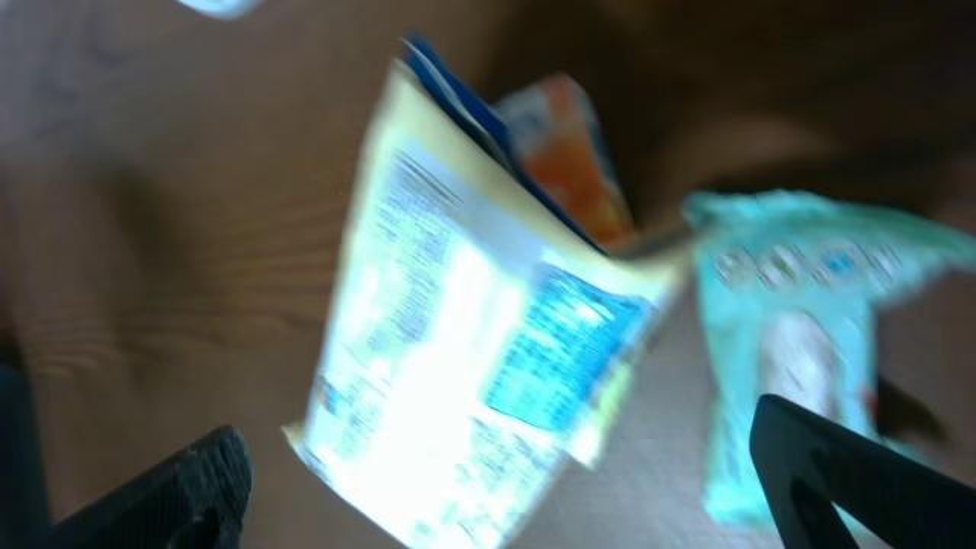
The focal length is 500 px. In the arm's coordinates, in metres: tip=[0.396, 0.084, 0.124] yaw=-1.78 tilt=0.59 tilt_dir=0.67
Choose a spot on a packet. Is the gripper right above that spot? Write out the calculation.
Packet: at (443, 264)
Going straight down, the gripper lands at: (629, 336)
Gap right in the image ≈ -0.047 m
Gap up in the image ≈ 0.033 m
Image right, in the arm's axes = (cos(yaw), sin(yaw)) = (cos(-1.78), sin(-1.78)) = (-0.208, -0.978)
Image up, in the arm's axes = (-sin(yaw), cos(yaw)) = (0.978, -0.208)
Move = gap right × image right + gap up × image up = -0.047 × (-0.208, -0.978) + 0.033 × (0.978, -0.208) = (0.042, 0.039) m
New position = tip + move = (0.396, 0.084) + (0.042, 0.039) = (0.438, 0.123) m
Distance to move = √(0.042² + 0.039²) = 0.057 m
Lined up (within 0.02 m)? 0.057 ≥ 0.02, so no
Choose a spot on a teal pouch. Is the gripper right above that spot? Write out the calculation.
Teal pouch: at (809, 258)
Going straight down, the gripper lands at: (629, 336)
Gap right in the image ≈ 0.063 m
Gap up in the image ≈ 0.036 m
Image right, in the arm's axes = (cos(yaw), sin(yaw)) = (cos(-1.78), sin(-1.78)) = (-0.208, -0.978)
Image up, in the arm's axes = (-sin(yaw), cos(yaw)) = (0.978, -0.208)
Move = gap right × image right + gap up × image up = 0.063 × (-0.208, -0.978) + 0.036 × (0.978, -0.208) = (0.022, -0.069) m
New position = tip + move = (0.396, 0.084) + (0.022, -0.069) = (0.418, 0.015) m
Distance to move = √(0.022² + (-0.069)²) = 0.072 m
Lined up (within 0.02 m)? 0.072 ≥ 0.02, so no
